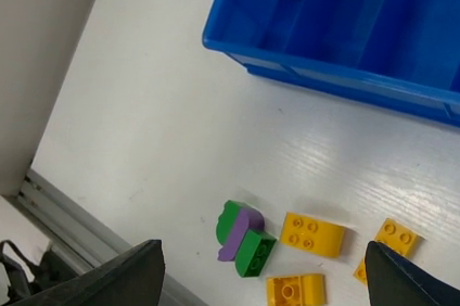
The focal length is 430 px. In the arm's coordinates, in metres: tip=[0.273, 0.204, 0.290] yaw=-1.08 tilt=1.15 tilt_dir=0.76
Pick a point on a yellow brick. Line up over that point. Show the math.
Yellow brick: at (317, 237)
Spot straight below the gripper: (430, 271)
Gap right in the image ≈ -0.091 m
Gap up in the image ≈ 0.032 m
Image right, in the arm's axes = (cos(yaw), sin(yaw)) = (cos(-1.08), sin(-1.08)) = (0.471, -0.882)
Image up, in the arm's axes = (-sin(yaw), cos(yaw)) = (0.882, 0.471)
Move = gap right · image right + gap up · image up = -0.091 · (0.471, -0.882) + 0.032 · (0.882, 0.471) = (-0.015, 0.095) m
Target = tip + move = (0.273, 0.204) + (-0.015, 0.095) = (0.258, 0.299) m
Length of the move = √((-0.015)² + 0.095²) = 0.096 m
Already lined up (within 0.02 m)? 0.096 ≥ 0.02, so no
